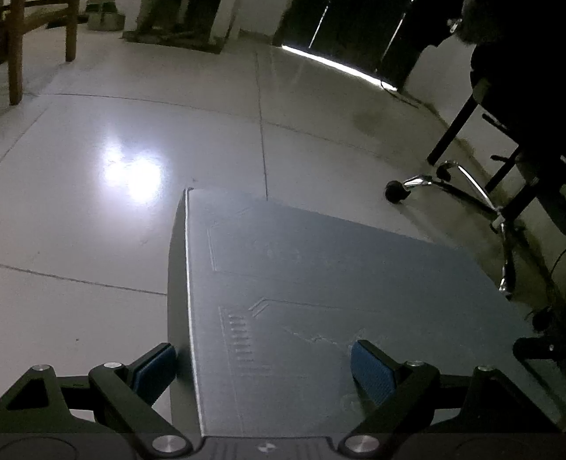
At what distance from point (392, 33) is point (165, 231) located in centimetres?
177.7

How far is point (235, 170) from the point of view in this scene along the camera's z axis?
2.259 ft

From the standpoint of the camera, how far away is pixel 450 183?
111.9cm

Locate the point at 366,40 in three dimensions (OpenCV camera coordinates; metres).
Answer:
(0.487, -1.104, 1.625)

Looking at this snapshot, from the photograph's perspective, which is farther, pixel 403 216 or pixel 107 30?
pixel 107 30

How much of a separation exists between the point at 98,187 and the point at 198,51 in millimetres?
942

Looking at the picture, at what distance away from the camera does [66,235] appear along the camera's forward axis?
441mm

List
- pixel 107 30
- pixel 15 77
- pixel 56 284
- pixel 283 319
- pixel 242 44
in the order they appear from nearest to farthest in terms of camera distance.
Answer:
pixel 283 319 < pixel 56 284 < pixel 15 77 < pixel 107 30 < pixel 242 44

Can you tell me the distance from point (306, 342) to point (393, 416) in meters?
0.080

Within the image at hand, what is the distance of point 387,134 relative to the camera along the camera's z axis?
1.178m

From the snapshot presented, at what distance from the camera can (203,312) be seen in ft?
0.462

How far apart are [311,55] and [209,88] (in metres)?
0.975

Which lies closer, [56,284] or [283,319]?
[283,319]

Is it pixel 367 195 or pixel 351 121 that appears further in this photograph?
pixel 351 121

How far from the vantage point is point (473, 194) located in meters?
1.155

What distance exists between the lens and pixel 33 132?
57.4 centimetres

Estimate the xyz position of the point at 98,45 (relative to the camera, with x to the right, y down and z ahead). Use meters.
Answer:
(-0.717, -0.774, 1.019)

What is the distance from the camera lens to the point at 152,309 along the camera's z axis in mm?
417

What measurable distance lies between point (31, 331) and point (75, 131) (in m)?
0.485

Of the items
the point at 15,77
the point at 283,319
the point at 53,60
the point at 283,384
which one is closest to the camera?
the point at 283,384

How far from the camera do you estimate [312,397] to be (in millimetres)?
126

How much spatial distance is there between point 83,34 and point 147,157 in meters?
1.093

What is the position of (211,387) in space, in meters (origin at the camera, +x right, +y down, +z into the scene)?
(-0.027, 0.060, 0.114)
